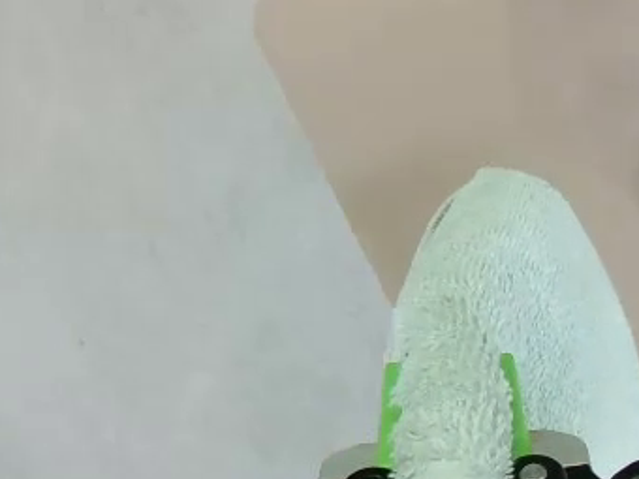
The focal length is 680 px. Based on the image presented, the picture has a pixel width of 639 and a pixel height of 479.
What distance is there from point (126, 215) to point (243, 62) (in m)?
0.462

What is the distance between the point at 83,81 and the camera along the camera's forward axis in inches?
59.90

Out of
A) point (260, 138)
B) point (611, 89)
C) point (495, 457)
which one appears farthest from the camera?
point (260, 138)

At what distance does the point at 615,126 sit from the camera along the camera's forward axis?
46.2 cm

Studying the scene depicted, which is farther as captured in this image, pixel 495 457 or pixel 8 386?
pixel 8 386

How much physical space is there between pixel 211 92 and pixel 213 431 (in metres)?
0.825

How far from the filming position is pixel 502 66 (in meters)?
0.469

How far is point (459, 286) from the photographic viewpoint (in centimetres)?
16.4

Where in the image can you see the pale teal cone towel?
[504,337]

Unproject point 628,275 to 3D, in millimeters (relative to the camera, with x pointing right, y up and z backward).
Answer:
(234, -28, -481)

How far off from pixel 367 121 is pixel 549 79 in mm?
138

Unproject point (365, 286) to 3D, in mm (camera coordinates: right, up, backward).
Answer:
(98, -101, -1454)

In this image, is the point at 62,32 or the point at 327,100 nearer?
the point at 327,100

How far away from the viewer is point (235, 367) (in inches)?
62.68

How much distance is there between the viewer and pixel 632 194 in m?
0.469

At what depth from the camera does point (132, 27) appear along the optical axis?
1458 mm

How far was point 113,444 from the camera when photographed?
5.786ft

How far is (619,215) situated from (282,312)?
1107 mm
